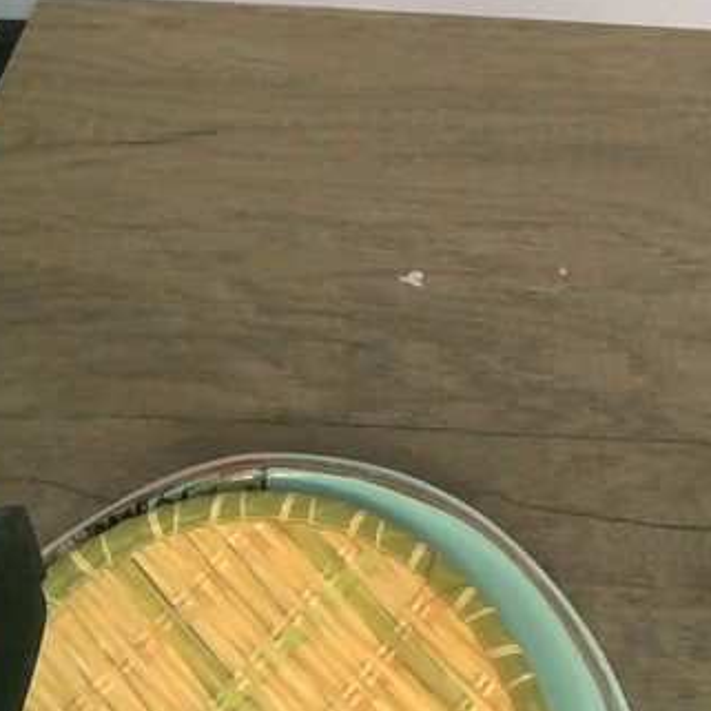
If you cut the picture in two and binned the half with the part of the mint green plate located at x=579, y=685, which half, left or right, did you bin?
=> right
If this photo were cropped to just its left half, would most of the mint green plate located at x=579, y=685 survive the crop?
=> no
